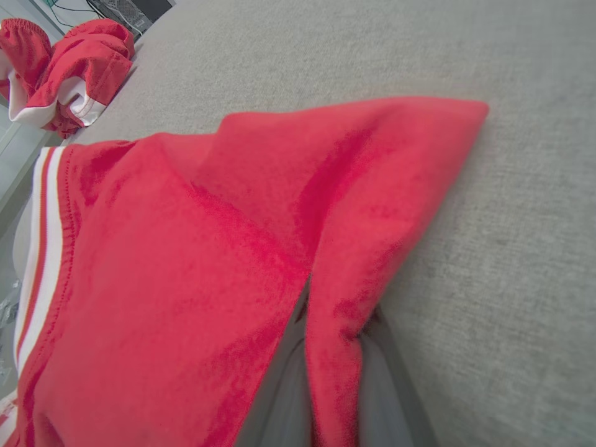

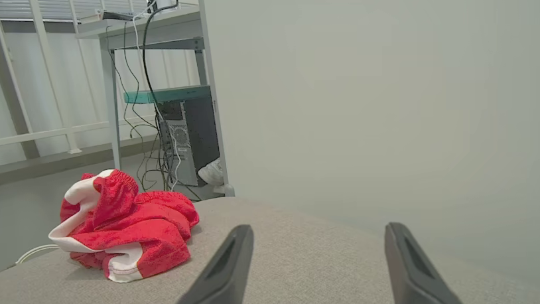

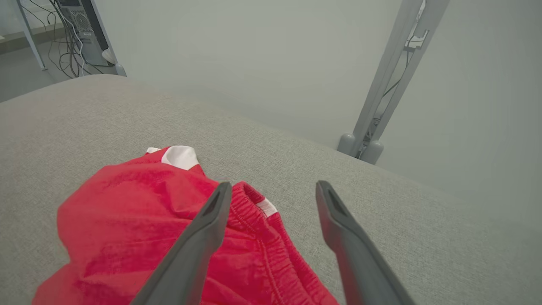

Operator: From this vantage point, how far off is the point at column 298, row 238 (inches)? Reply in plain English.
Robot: The camera is 8.4 inches from the point at column 298, row 238.
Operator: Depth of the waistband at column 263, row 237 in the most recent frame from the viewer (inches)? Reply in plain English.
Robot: I'd estimate 6.8 inches.
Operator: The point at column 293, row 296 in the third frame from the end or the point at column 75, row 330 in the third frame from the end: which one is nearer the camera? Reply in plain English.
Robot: I'd say the point at column 293, row 296 in the third frame from the end.
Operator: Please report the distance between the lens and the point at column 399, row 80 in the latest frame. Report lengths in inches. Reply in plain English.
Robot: 18.1 inches, roughly.
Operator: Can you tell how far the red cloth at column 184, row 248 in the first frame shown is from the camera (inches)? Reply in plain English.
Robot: 4.6 inches.
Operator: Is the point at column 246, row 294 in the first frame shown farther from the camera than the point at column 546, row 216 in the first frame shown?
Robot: Yes.
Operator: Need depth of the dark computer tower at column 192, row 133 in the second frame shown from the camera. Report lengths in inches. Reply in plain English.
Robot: It's about 60.5 inches away.
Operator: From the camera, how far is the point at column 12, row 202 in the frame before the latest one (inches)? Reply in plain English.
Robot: Close to 75.6 inches.
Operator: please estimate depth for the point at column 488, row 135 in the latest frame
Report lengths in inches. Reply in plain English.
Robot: It's about 16.8 inches away.
